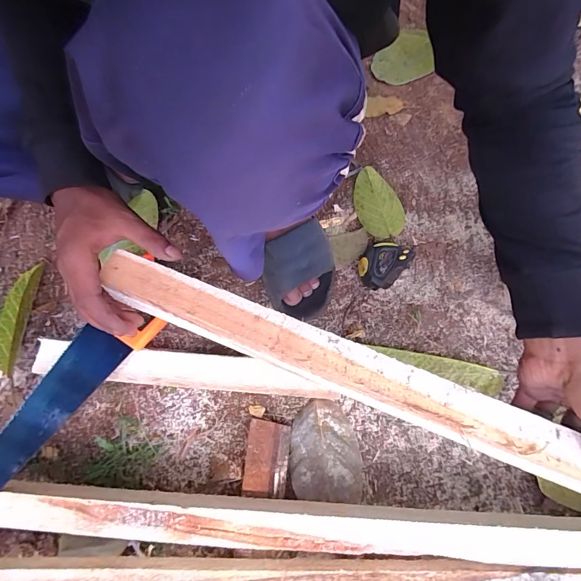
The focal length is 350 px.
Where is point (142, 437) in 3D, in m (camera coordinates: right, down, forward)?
(-0.210, 0.209, 0.497)

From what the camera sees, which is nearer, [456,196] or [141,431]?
[141,431]

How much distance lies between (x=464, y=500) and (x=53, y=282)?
74.0cm

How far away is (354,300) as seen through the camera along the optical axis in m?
0.564

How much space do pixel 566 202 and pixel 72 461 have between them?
67.1 centimetres

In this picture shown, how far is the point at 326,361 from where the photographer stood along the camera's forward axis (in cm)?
31.7

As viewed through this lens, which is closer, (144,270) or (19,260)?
(144,270)

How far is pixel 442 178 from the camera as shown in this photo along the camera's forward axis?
0.632 meters

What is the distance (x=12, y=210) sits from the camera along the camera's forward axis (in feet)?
2.357

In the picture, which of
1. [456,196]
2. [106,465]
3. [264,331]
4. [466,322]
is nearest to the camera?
[264,331]

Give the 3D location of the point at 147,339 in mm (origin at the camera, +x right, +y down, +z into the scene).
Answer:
(-205, 71, 505)

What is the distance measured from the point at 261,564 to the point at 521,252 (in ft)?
1.431

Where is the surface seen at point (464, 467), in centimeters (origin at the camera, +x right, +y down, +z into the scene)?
(24.5, 25.1, 49.6)

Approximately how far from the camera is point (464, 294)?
1.863 feet

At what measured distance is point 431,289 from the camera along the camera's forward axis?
1.874 ft

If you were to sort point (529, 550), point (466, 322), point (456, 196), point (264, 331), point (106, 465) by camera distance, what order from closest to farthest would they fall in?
point (264, 331), point (529, 550), point (106, 465), point (466, 322), point (456, 196)

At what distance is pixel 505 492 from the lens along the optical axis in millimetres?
485

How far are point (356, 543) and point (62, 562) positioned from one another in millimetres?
329

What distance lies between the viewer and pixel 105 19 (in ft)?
0.463

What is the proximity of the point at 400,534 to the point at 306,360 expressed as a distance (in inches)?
9.42

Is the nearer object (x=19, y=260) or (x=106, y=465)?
(x=106, y=465)

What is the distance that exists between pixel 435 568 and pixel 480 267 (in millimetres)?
427

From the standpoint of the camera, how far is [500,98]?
287 millimetres
